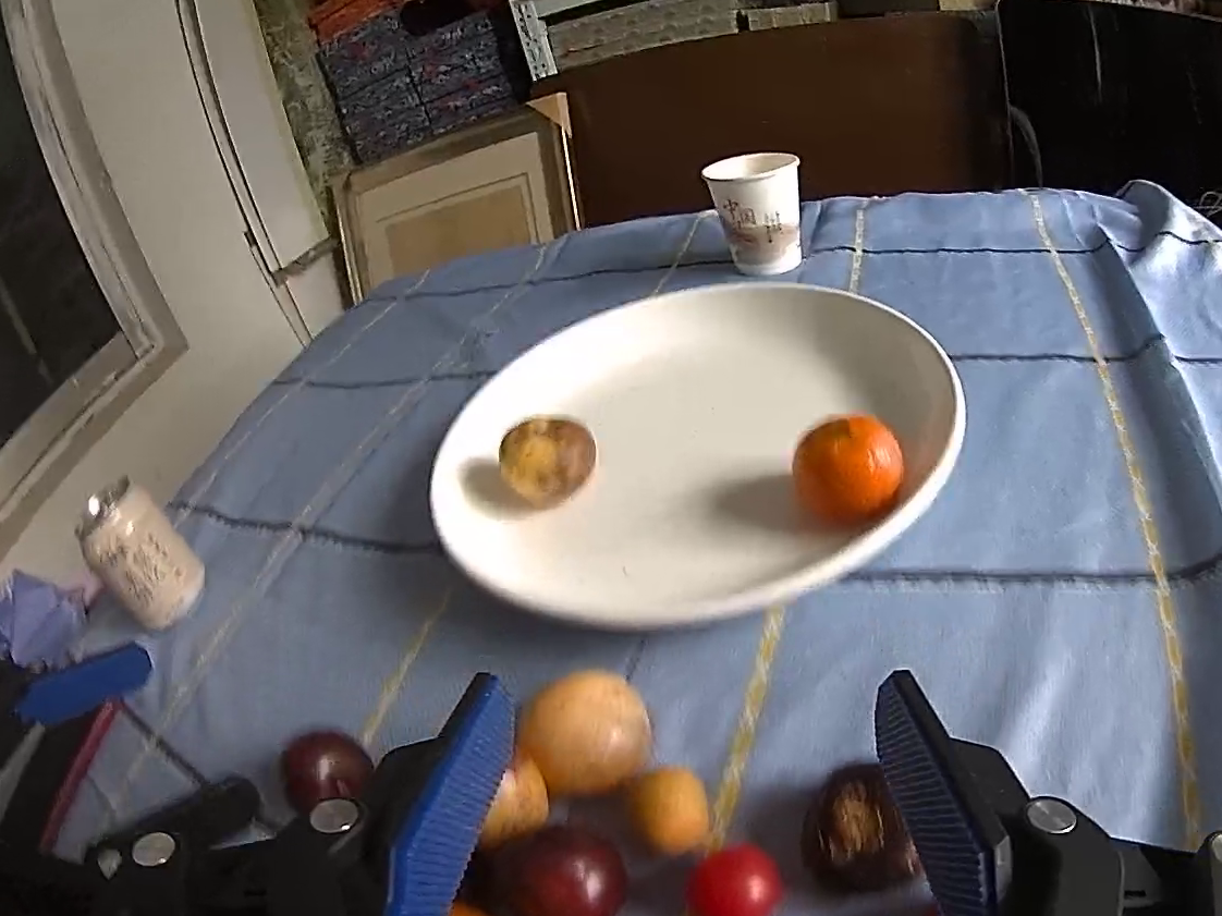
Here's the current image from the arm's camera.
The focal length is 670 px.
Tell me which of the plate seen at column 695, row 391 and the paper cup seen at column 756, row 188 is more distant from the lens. the paper cup
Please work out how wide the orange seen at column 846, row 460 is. 0.043 m
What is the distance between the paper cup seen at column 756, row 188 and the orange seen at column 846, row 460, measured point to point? 0.285 m
